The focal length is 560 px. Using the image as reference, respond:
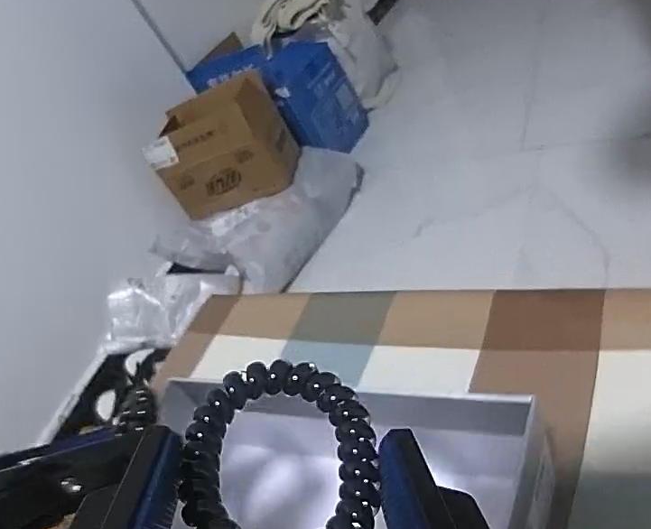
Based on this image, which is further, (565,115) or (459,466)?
(565,115)

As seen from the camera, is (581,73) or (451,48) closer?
(581,73)

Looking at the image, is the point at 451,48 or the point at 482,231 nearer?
the point at 482,231

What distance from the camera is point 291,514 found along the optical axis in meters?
0.24

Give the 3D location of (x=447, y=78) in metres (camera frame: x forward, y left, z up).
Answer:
(1.525, -0.357, 0.537)

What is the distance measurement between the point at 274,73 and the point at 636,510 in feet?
4.00

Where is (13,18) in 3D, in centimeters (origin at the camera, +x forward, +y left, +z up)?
(95.1, 63.7, 52.9)

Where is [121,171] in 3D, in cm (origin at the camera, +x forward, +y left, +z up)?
(118.2, 45.5, 21.3)

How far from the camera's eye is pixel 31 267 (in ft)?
3.27

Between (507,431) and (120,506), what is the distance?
150 millimetres

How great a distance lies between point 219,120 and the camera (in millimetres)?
1086

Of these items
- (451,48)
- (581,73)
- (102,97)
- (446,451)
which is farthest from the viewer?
(451,48)

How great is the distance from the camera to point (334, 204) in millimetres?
1212

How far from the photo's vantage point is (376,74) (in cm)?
157.6

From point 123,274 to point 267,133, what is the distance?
1.455ft

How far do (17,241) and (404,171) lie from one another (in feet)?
2.80

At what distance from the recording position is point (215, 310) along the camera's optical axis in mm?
410

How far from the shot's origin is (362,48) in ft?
4.92

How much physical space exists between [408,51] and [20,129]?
4.273 ft

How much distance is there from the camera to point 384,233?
3.697 ft

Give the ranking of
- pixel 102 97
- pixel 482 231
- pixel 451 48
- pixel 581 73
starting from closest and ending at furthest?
pixel 482 231 < pixel 102 97 < pixel 581 73 < pixel 451 48

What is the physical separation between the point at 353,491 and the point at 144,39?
53.16 inches

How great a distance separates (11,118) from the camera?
37.83 inches
